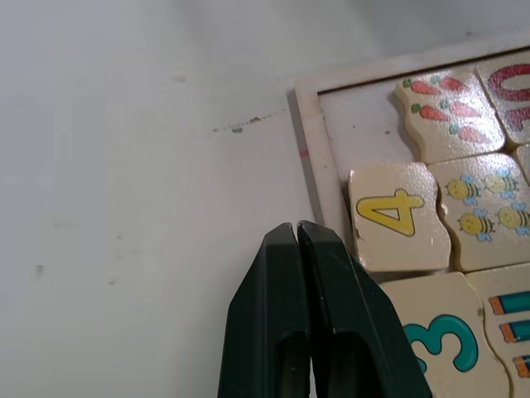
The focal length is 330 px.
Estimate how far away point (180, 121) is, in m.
0.13
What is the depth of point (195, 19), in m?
0.15
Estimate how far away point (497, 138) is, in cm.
10.8
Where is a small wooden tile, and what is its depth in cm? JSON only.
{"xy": [400, 234], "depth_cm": 10.2}
